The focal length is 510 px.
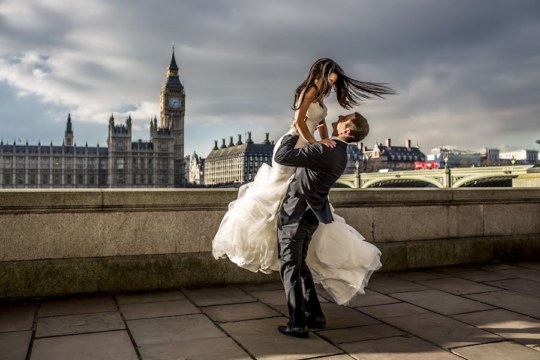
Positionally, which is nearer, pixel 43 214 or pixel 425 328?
pixel 425 328

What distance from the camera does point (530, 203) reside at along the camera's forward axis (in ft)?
22.2

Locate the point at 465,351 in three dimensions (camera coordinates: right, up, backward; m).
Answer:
(1.13, -0.99, -2.93)

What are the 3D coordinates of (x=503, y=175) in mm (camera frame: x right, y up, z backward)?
(19284, 371, -41969)

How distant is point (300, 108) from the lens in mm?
3328

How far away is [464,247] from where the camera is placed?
20.1 ft

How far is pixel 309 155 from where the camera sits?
311 cm

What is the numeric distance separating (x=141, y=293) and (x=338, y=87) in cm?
254

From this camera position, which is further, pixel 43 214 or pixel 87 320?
pixel 43 214

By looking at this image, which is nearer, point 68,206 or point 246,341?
point 246,341

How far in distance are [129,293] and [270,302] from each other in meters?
1.33

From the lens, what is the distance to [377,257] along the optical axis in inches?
137

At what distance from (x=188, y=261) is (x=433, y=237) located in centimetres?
298

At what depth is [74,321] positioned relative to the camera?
3576 millimetres

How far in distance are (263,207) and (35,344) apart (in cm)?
161

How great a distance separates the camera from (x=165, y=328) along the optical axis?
11.1 feet

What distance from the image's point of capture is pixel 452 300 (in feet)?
13.8

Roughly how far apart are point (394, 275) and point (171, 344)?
305cm

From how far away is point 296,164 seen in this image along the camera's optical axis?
313 cm

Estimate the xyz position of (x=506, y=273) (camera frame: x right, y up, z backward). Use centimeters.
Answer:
(255, -101, -548)

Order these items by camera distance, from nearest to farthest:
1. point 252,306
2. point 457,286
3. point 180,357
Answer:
point 180,357 → point 252,306 → point 457,286

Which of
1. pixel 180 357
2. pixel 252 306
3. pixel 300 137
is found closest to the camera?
pixel 180 357

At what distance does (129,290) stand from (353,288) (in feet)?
7.28
